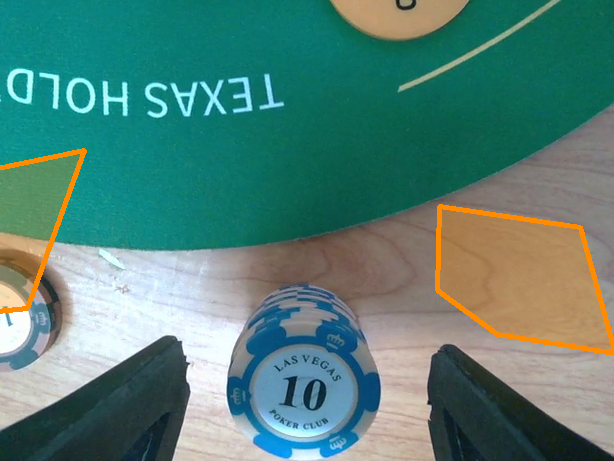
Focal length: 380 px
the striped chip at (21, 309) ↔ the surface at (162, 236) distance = 0.054 m
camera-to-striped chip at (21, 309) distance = 0.125 m
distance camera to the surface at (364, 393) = 0.096 m
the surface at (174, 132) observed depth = 0.119 m
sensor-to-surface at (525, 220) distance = 0.125 m
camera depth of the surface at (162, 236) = 0.125 m
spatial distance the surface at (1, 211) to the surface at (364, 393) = 0.129 m
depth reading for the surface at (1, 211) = 0.124 m
